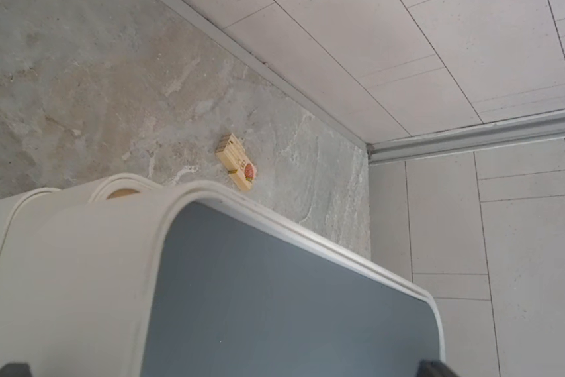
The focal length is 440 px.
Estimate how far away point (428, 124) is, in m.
0.777
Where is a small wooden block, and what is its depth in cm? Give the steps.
Position in the image: (237, 163)
Opposite edges: (222, 139), (252, 186)
Size in pixels = sqrt((252 - 222)^2 + (186 - 139)^2) = 56 px
Actual size ≈ 6.8 cm
Depth = focal length * actual size / size in pixels = 440 * 6.8 / 56 = 53.4 cm
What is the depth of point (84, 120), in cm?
38.8
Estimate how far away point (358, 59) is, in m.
0.623
